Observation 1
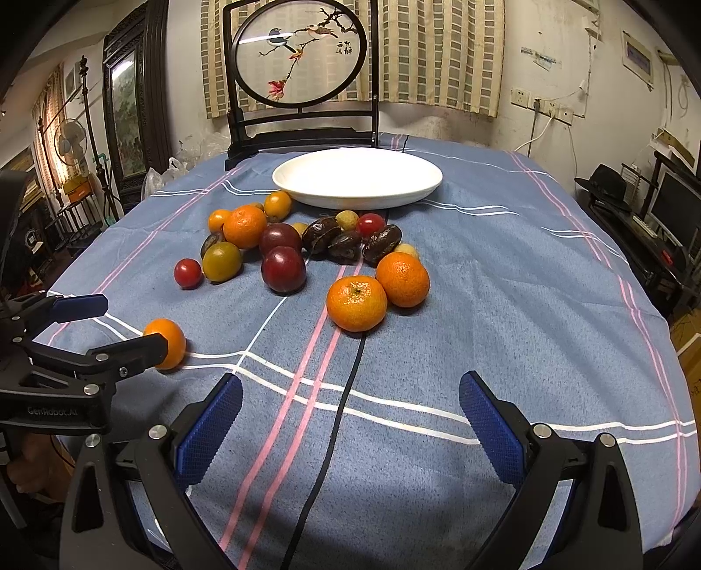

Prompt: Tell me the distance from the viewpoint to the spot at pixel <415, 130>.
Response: The distance between the lens and the spot at pixel <415, 130> is 1.044 m.

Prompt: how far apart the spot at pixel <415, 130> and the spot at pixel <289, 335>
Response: The vector from the spot at pixel <415, 130> to the spot at pixel <289, 335> has a length of 1.214 m.

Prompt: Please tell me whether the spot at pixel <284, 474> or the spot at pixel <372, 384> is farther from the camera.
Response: Comparing how far the spot at pixel <284, 474> and the spot at pixel <372, 384> are from the camera, the farther is the spot at pixel <372, 384>.

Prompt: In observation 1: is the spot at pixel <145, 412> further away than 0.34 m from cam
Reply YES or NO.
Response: NO

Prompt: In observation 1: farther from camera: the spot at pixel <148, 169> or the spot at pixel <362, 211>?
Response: Comparing the spot at pixel <148, 169> with the spot at pixel <362, 211>, the object at greater depth is the spot at pixel <148, 169>.

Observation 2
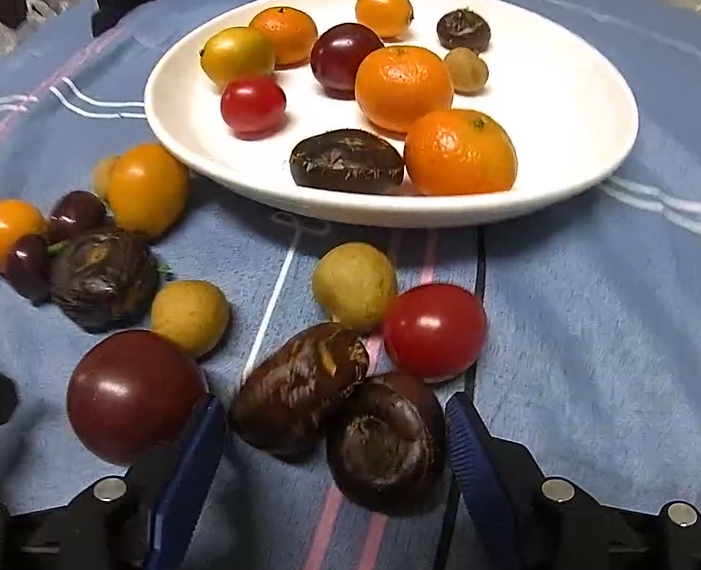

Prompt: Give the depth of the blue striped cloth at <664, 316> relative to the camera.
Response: Relative to the camera, the blue striped cloth at <664, 316> sits at a depth of 0.145 m.

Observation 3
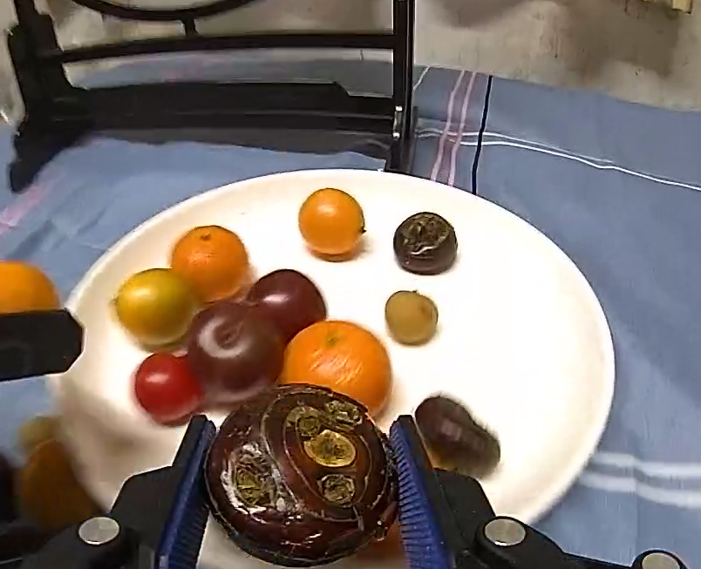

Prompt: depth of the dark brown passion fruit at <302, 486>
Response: The dark brown passion fruit at <302, 486> has a depth from the camera of 0.100 m.

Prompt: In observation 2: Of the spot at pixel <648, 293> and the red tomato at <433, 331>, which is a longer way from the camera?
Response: As for the spot at pixel <648, 293> and the red tomato at <433, 331>, the farther away is the spot at pixel <648, 293>.

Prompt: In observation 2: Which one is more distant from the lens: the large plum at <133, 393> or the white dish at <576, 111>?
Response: Looking at the large plum at <133, 393> and the white dish at <576, 111>, the one further back is the white dish.

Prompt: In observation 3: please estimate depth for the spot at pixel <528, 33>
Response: The distance from the camera to the spot at pixel <528, 33> is 0.931 m.

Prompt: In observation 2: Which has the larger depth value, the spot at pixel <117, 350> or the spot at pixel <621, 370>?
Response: Seen from the camera, of the spot at pixel <117, 350> and the spot at pixel <621, 370> the further one is the spot at pixel <621, 370>.

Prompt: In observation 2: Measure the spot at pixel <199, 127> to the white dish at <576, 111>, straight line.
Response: The distance of the spot at pixel <199, 127> from the white dish at <576, 111> is about 0.197 m.

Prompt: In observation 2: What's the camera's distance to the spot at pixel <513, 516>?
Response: The distance between the camera and the spot at pixel <513, 516> comes out to 0.069 m.

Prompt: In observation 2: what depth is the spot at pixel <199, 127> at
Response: The spot at pixel <199, 127> appears at a camera distance of 0.206 m.

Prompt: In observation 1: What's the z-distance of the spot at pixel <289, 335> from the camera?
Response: The z-distance from the camera to the spot at pixel <289, 335> is 0.189 m.

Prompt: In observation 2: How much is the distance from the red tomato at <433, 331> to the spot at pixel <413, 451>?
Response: From the red tomato at <433, 331> to the spot at pixel <413, 451> it is 0.034 m.

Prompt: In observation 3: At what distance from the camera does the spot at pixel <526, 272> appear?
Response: The distance between the lens and the spot at pixel <526, 272> is 0.276 m.

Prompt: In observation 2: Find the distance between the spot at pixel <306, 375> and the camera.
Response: From where the picture was taken, the spot at pixel <306, 375> is about 0.108 m away.

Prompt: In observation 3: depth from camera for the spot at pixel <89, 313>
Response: Relative to the camera, the spot at pixel <89, 313> sits at a depth of 0.242 m.

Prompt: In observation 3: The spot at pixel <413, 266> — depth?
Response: As far as I can tell, the spot at pixel <413, 266> is 0.295 m from the camera.

